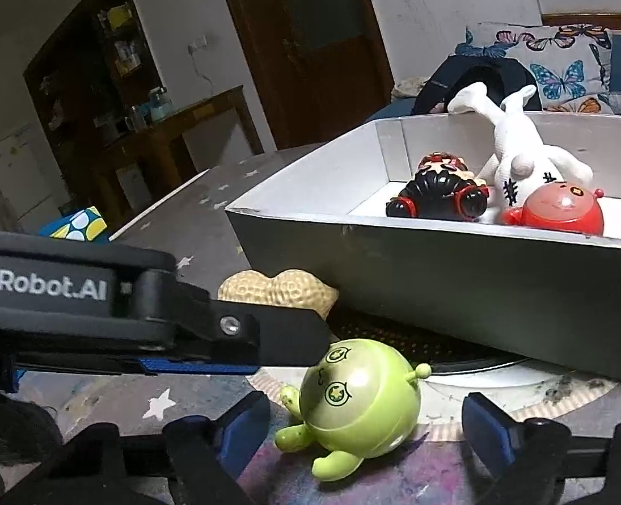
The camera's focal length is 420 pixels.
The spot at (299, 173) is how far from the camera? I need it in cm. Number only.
35.5

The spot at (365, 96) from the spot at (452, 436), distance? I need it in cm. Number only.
240.6

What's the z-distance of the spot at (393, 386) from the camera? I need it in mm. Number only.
146

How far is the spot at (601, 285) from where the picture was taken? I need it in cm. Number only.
13.2

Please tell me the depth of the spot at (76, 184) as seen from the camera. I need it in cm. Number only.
397.9

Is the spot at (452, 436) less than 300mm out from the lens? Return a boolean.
true

